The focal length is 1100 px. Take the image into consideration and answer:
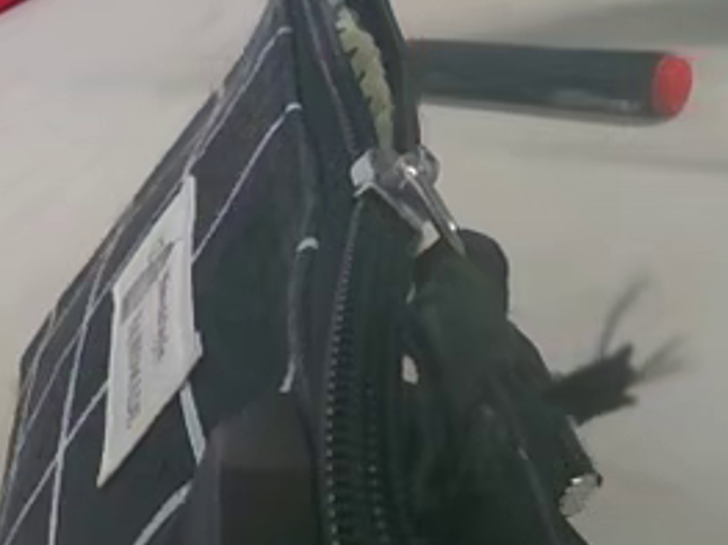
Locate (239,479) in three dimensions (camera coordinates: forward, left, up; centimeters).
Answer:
(7.1, 0.8, -1.4)

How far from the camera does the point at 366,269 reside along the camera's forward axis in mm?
95

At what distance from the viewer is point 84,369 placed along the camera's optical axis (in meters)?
0.174

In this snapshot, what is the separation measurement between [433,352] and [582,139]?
10.19 inches

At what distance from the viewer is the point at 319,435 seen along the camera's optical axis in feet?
0.247

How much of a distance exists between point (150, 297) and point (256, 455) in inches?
3.72

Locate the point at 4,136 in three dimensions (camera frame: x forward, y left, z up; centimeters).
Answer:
(47.2, 15.6, 5.9)

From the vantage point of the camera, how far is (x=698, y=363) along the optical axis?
233 mm

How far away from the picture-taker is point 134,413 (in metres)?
0.148

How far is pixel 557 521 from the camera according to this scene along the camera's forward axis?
7.3cm

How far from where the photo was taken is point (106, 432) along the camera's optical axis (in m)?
0.152

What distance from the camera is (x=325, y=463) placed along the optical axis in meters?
0.073

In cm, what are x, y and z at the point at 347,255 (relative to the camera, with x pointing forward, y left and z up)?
(10.0, 0.2, 0.1)

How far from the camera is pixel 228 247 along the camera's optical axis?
15.1cm
